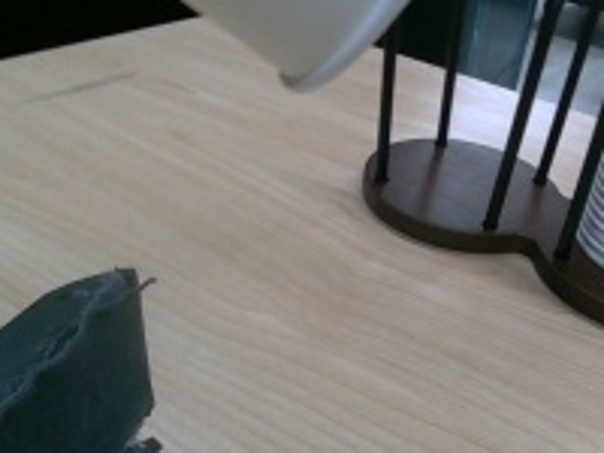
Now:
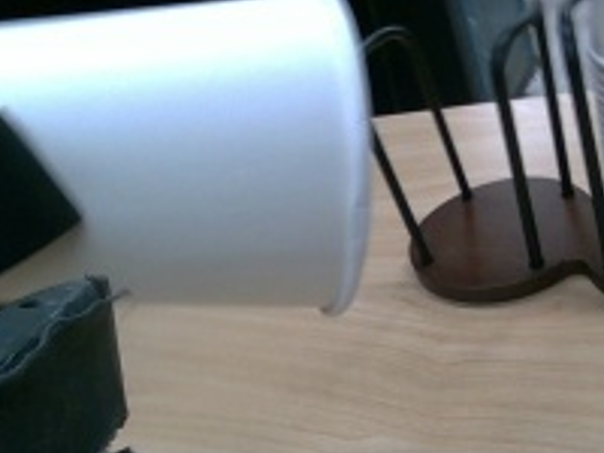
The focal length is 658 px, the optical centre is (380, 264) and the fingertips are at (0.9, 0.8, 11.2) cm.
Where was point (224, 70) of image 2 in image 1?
out of view
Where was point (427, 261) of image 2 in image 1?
[381, 178]
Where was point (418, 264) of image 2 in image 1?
[370, 179]
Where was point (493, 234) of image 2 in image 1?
[454, 184]
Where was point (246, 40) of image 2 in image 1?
out of view
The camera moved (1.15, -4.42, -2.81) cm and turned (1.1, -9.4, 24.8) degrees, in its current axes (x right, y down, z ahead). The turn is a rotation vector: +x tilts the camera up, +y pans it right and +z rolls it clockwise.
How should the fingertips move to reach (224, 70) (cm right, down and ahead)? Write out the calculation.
In image 1: out of view, so can't triangulate
Depth by eye: about 12.4 cm
Right of the camera = (x - centre x) * depth / focal length = (224 - 380) * 12.4 / 658 = -2.9 cm
Down from the camera = (y - centre y) * depth / focal length = (70 - 264) * 12.4 / 658 = -3.7 cm
Offset = (right, down, depth) - fingertips = (-2.9, -3.7, 12.4) - (0.9, 0.8, 11.2) = (-3.8, -4.5, 1.2) cm
Is that point where the fingertips would close? no
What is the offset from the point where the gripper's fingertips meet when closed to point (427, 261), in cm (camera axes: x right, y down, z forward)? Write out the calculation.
In image 1: (381, 178)
Lens distortion: small
Corrected for the turn = (381, 178) rotated by (-1.1, 9.4, -24.8) degrees = (452, 174)
Disparity in y = 174 - 261 = -87 px
Pixels from centre = 174 - 264 = -90 px
Depth = (focal length * move down - pixels from centre * move ahead) / disparity = (658 * (-4.42) - (-90) * (-2.81)) / (-87) = (-2908.36 - 252.9) / (-87) = -3161.26 / (-87) = 36.3 cm
Right of the camera = (x - centre x) * depth / focal length = (427 - 380) * 36.3 / 658 = 2.6 cm
Down from the camera = (y - centre y) * depth / focal length = (261 - 264) * 36.3 / 658 = -0.2 cm
Offset = (right, down, depth) - fingertips = (2.6, -0.2, 36.3) - (0.9, 0.8, 11.2) = (1.7, -1.0, 25.1) cm
Is that point where the fingertips would close? no
